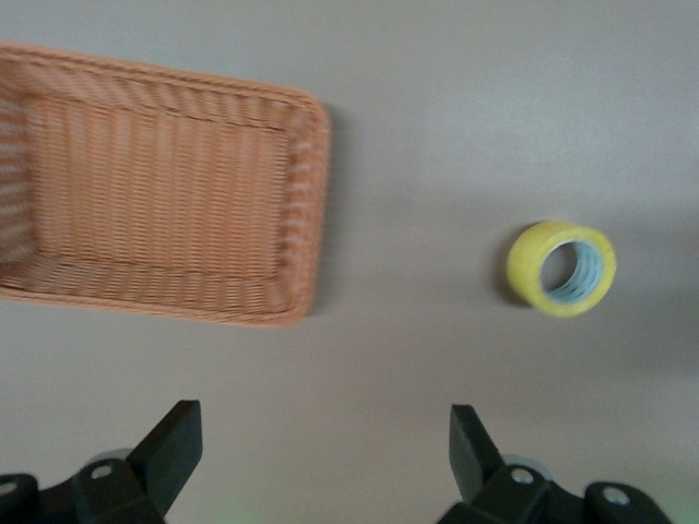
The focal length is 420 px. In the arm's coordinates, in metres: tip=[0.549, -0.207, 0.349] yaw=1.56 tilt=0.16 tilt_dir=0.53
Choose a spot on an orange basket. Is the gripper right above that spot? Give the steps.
Orange basket: at (311, 209)
Going straight down, the gripper lands at: (318, 253)
Offset right in the image: about -0.006 m
Offset up in the image: about 0.058 m
Image right, in the arm's axes = (cos(yaw), sin(yaw)) = (cos(1.56), sin(1.56)) = (0.011, 1.000)
Image up, in the arm's axes = (-sin(yaw), cos(yaw)) = (-1.000, 0.011)
Move = offset right * image right + offset up * image up = -0.006 * (0.011, 1.000) + 0.058 * (-1.000, 0.011) = (-0.058, -0.005) m
Goal = tip + move = (0.549, -0.207) + (-0.058, -0.005) = (0.491, -0.212) m
Length of the move = sqrt((-0.058)^2 + (-0.005)^2) = 0.058 m
Lined up (within 0.02 m)? 0.058 >= 0.02, so no
